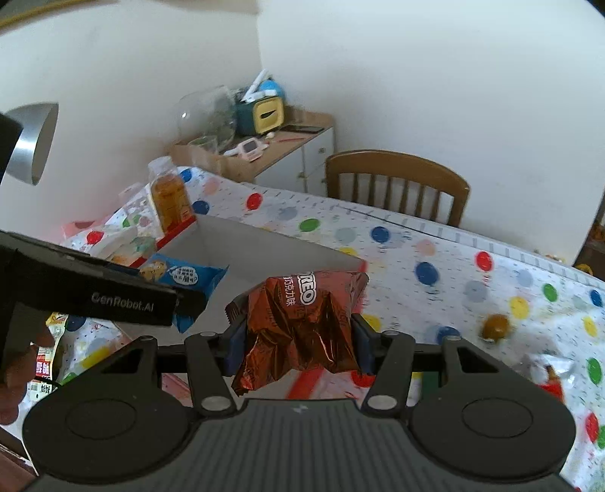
- In this image, is the point at (x=277, y=363) over 16 centimetres away from the camera? Reply YES or NO.
- NO
- Which sits further from the lens, the point at (x=200, y=216) or the point at (x=378, y=14)?
- The point at (x=378, y=14)
- Which of the point at (x=498, y=77) and the point at (x=325, y=249) is at the greater distance from the camera?
- The point at (x=498, y=77)
- Judge whether the point at (x=140, y=170) lies more than 200 centimetres away from the camera. Reply YES or NO.
- NO
- How far off is the point at (x=179, y=161) from whoever took this picture? Roughly is fine. Spell it out.
- Eighty-one centimetres
